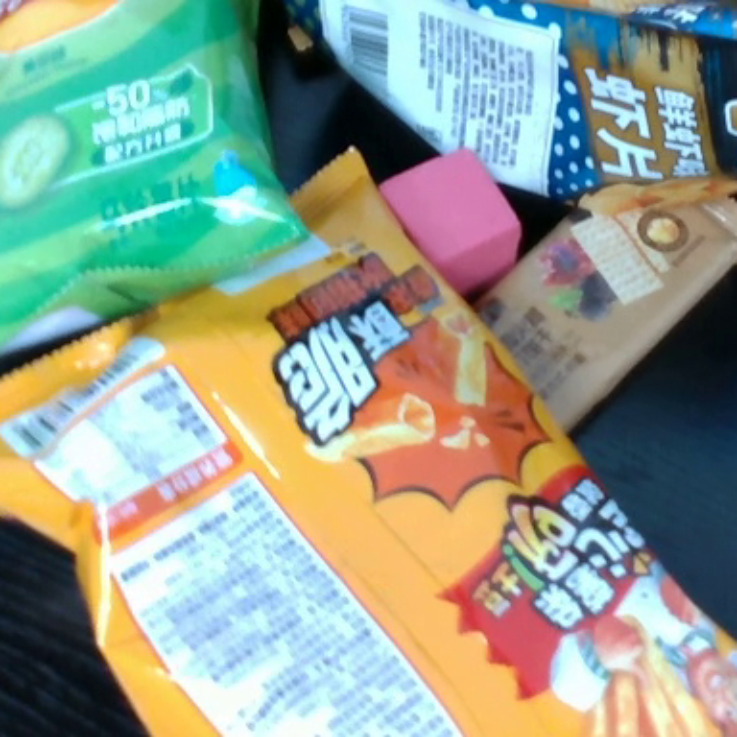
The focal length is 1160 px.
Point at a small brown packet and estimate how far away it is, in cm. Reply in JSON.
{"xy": [594, 296], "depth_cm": 40.2}
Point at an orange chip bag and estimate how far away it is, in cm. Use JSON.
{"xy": [332, 526], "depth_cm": 29.9}
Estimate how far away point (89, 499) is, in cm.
29.3
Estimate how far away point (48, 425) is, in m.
0.31
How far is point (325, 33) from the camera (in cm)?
41.1
